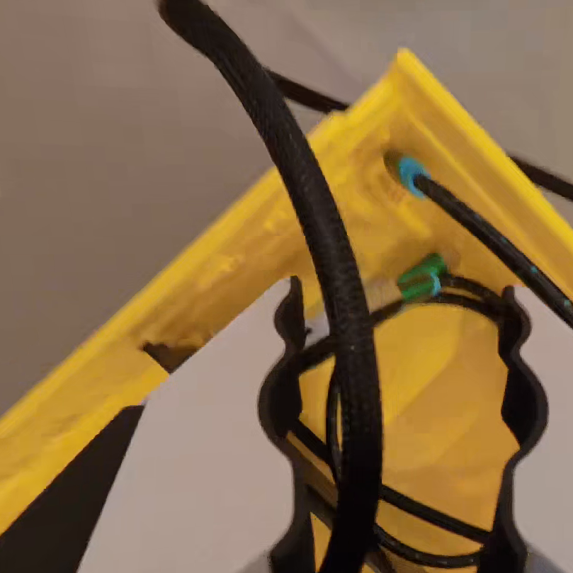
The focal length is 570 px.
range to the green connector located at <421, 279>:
27 cm.
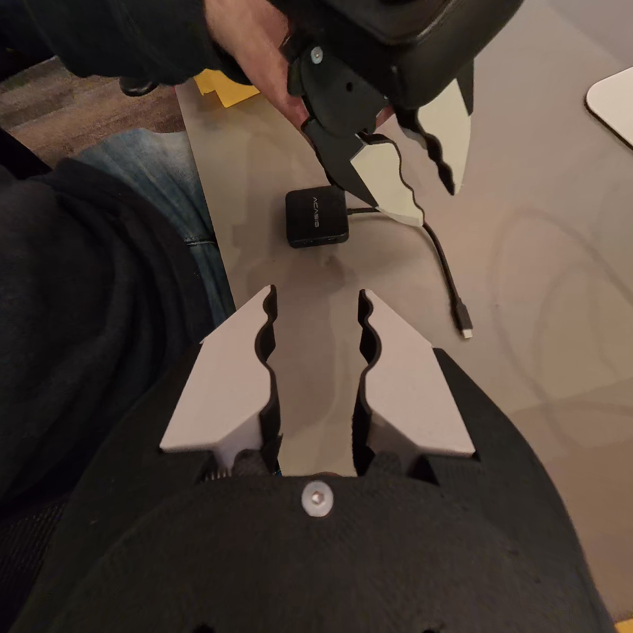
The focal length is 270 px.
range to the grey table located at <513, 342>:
22 cm.
